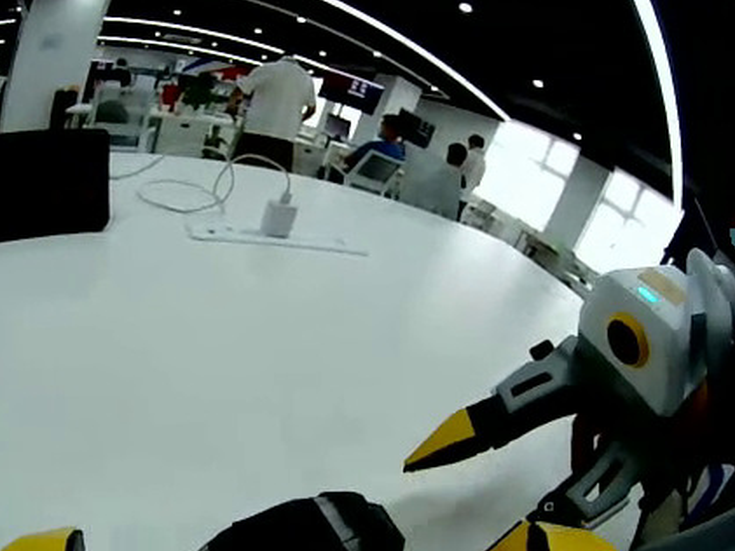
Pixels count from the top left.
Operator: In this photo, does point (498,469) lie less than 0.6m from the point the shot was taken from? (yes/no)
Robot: Yes
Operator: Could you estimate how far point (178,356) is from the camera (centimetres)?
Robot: 23.9cm
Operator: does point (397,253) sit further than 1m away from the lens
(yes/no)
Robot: No
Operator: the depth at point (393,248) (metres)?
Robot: 0.715m
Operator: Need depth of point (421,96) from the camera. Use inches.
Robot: 263.2in
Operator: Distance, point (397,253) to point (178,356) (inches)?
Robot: 19.9in
